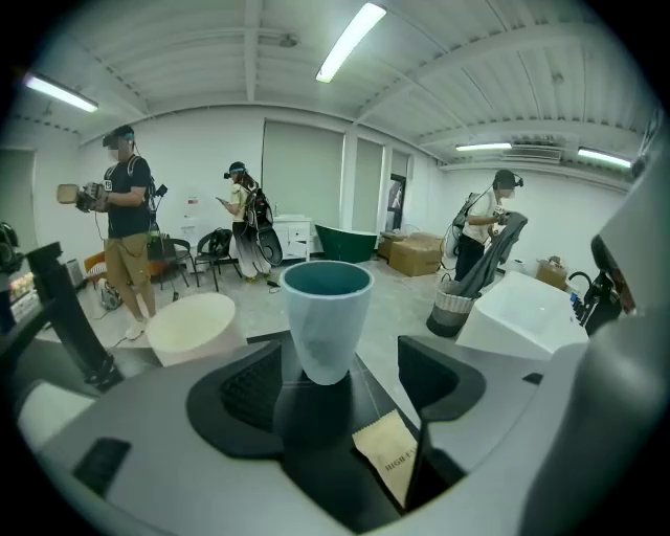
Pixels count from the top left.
pixel (272, 133)-pixel (354, 172) closer to camera: pixel (272, 133)
straight-line distance pixel (407, 288) to pixel (377, 317) (meters): 0.83
closer to camera (pixel (412, 264) vs pixel (407, 288)): pixel (407, 288)
pixel (264, 190) z-depth (meters): 2.44
pixel (203, 164) rearward offset from pixel (377, 317) (meters): 0.37
